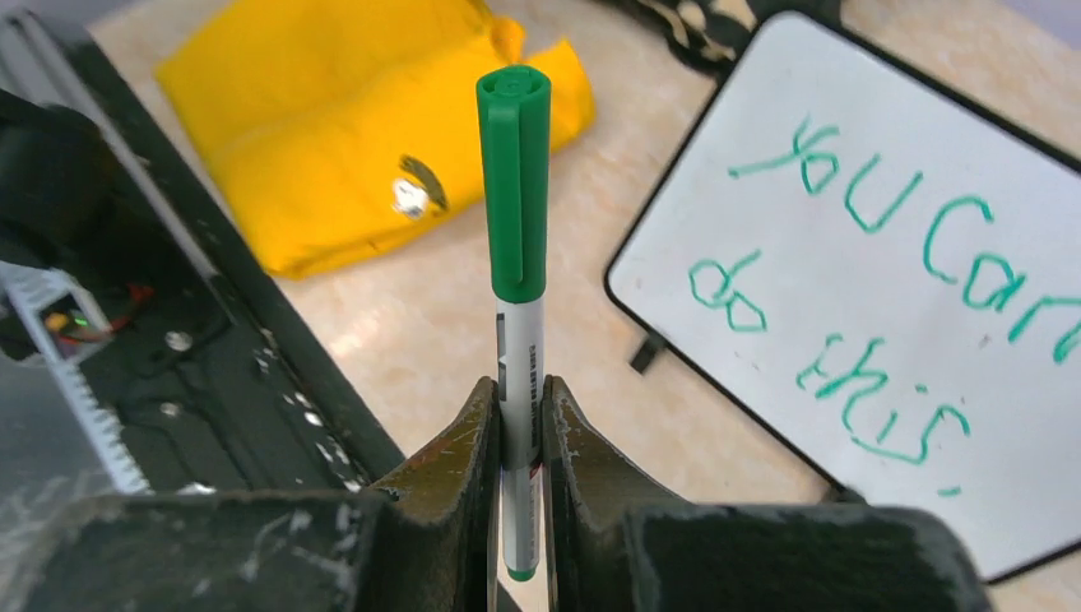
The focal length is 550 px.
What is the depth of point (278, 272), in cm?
40.8
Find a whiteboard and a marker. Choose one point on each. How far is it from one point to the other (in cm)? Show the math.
Whiteboard: pixel (845, 264), depth ≈ 30.2 cm
Marker: pixel (515, 88), depth ≈ 9.0 cm
Gap in the image plane ≈ 17.3 cm
Depth gap = 30.2 − 9.0 = 21.2 cm
Total distance = √(gap in the image plane² + depth gap²) = √(17.3² + 21.2²) = 27.4 cm
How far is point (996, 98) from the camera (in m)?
0.499
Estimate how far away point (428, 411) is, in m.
0.394
